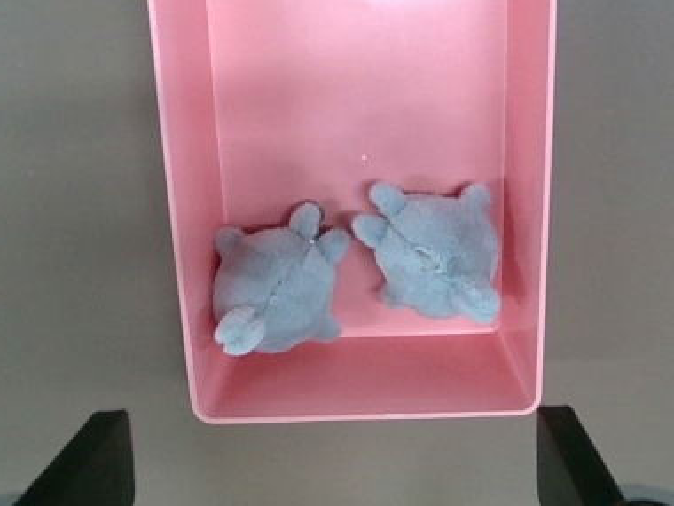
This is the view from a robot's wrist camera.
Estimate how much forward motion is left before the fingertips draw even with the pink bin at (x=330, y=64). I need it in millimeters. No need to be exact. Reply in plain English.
Roughly 365 millimeters ahead of the tips.
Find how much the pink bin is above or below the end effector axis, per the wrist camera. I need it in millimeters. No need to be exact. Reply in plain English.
Moving 97 millimeters up aligns it.
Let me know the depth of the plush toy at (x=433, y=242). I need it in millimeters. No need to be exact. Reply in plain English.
Roughly 490 millimeters.
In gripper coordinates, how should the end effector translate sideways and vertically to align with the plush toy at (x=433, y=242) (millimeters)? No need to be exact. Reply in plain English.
You'd move 52 millimeters to the right and 30 millimeters down.
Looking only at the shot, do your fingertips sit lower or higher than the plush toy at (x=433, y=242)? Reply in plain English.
In the shot, the fingertips appear lower than the plush toy at (x=433, y=242).
